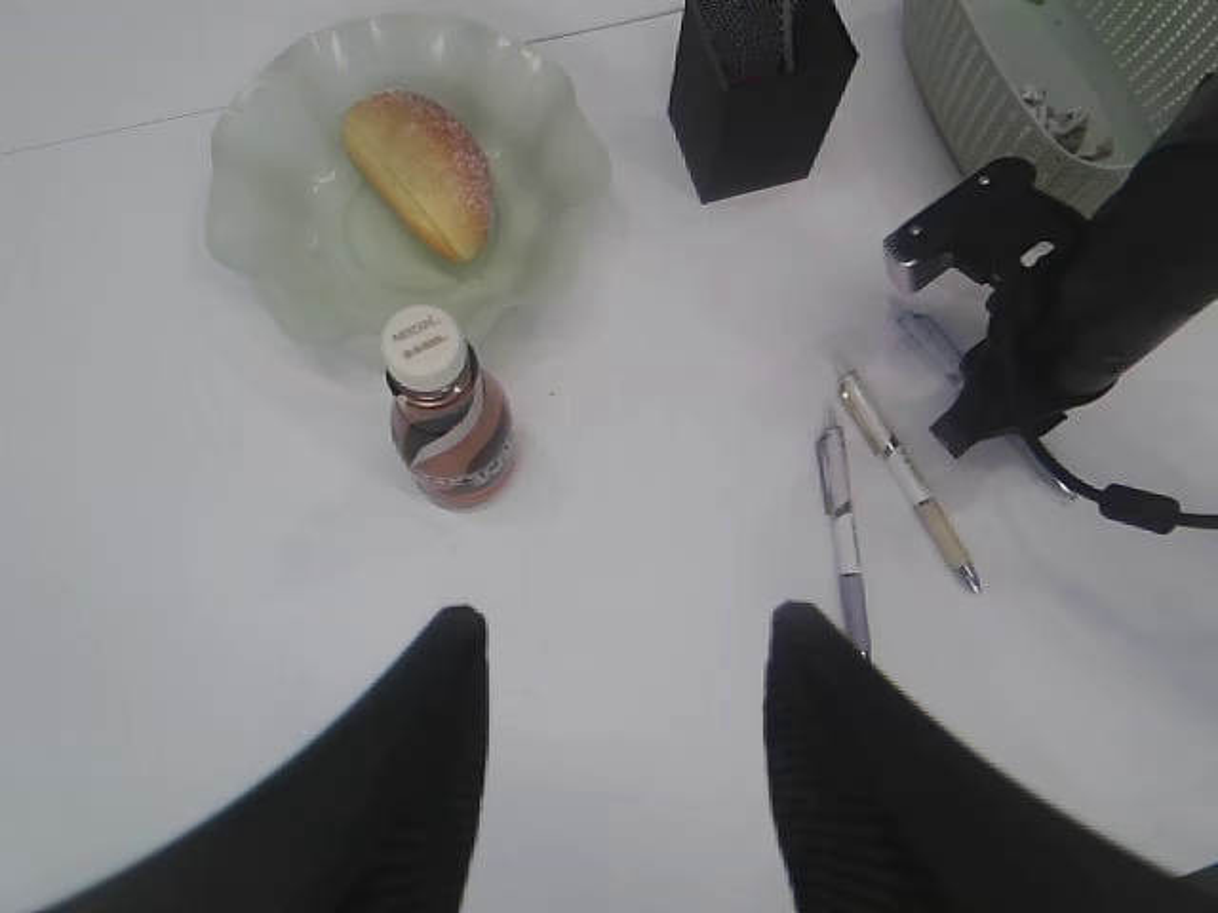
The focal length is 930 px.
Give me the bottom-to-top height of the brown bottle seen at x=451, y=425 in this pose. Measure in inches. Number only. 6.5
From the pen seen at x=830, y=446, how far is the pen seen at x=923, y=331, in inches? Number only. 3.9
